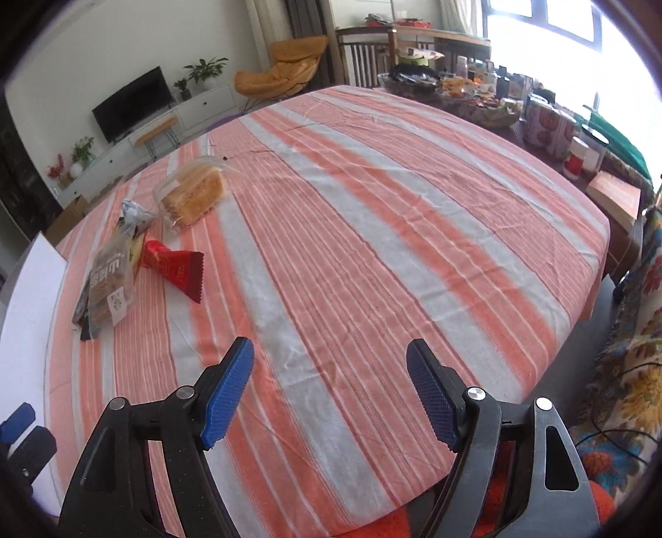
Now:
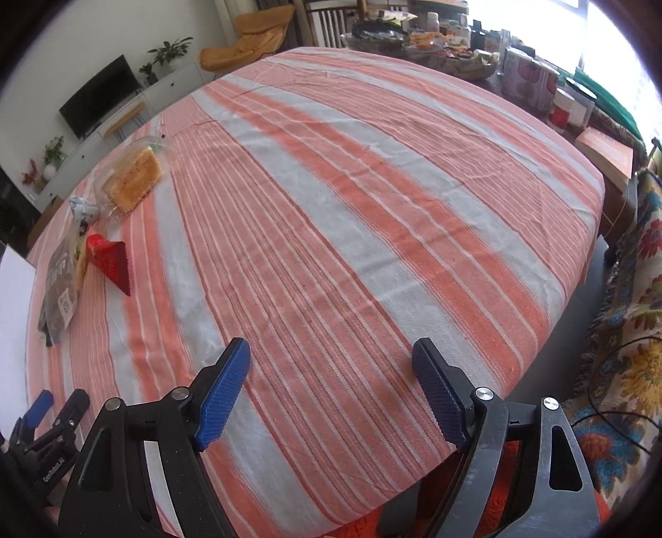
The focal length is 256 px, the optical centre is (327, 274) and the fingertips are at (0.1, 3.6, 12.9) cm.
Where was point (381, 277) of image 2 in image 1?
[436, 304]
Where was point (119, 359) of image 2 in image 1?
[183, 361]
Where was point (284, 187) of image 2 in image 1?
[352, 224]
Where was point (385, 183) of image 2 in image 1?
[436, 229]
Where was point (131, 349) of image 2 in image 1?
[200, 353]
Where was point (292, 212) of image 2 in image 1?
[362, 247]
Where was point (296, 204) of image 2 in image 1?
[365, 241]
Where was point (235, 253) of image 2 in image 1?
[313, 276]
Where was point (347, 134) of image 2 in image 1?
[401, 183]
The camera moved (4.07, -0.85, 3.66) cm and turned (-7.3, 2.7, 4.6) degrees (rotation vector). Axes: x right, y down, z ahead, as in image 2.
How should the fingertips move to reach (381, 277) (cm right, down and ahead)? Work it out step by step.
Same point in image 1: (436, 304)
Lens distortion: too large to triangulate
Depth ≈ 13.9 cm
Right of the camera = (x − centre x) × depth ÷ focal length = (381 − 327) × 13.9 ÷ 256 = 2.9 cm
Down from the camera = (y − centre y) × depth ÷ focal length = (277 − 274) × 13.9 ÷ 256 = 0.2 cm
Offset = (right, down, depth) − fingertips = (2.9, 0.2, 13.9) − (0.1, 3.6, 12.9) = (2.8, -3.4, 1.0) cm
Is that point where the fingertips would close? no
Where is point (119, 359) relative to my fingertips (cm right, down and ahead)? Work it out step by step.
Same point in image 1: (183, 361)
Lens distortion: too large to triangulate
Depth ≈ 14.0 cm
Right of the camera ≈ -16.1 cm
Down from the camera ≈ 6.6 cm
Offset = (right, down, depth) − fingertips = (-16.1, 6.6, 14.0) − (0.1, 3.6, 12.9) = (-16.2, 3.0, 1.1) cm
Is that point where the fingertips would close? no
